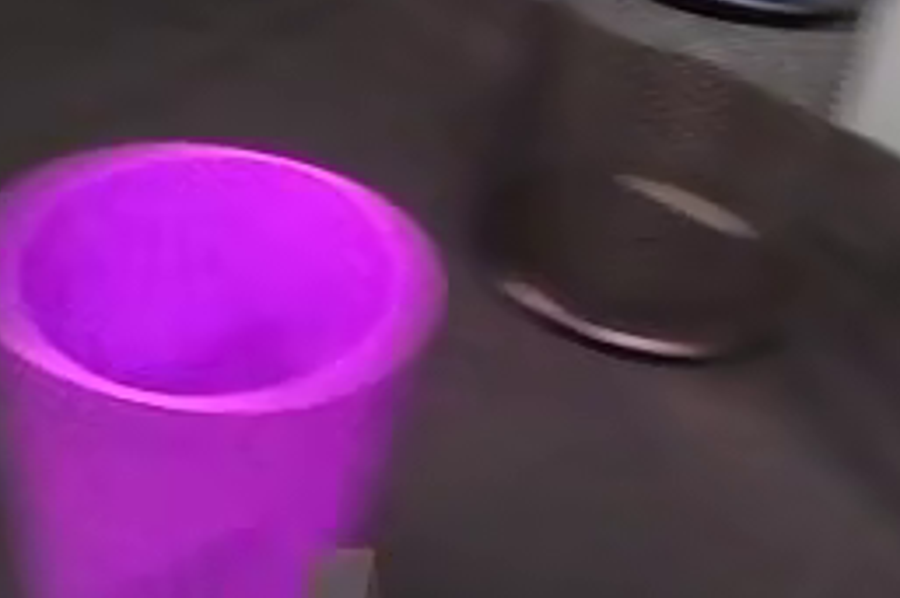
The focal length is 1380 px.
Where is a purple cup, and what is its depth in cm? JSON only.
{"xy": [204, 319], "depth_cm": 23.9}
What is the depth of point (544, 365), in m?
0.33
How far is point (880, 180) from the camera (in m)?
0.44
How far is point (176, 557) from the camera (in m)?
0.19
